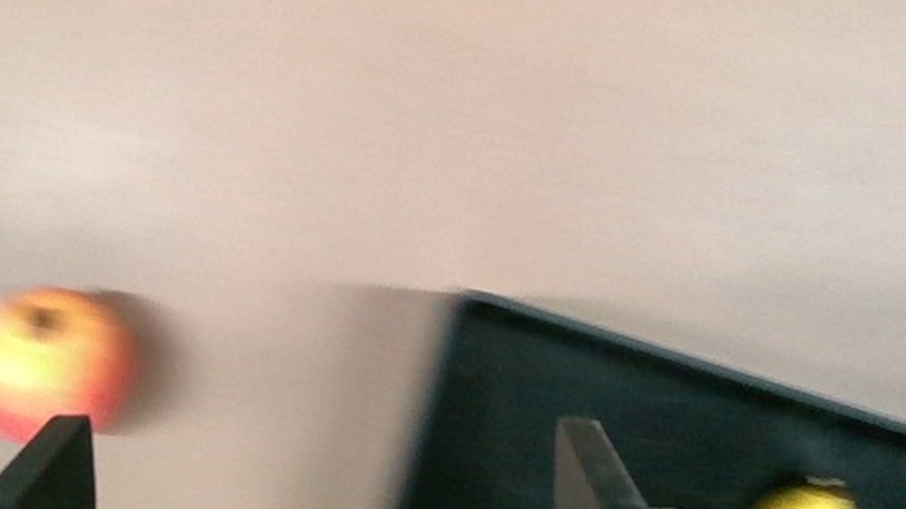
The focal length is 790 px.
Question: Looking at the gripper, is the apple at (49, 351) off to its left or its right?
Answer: Left

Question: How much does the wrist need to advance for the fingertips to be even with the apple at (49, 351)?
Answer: 206 millimeters

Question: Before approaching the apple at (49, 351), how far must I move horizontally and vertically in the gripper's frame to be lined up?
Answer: Left by 145 millimeters, down by 46 millimeters

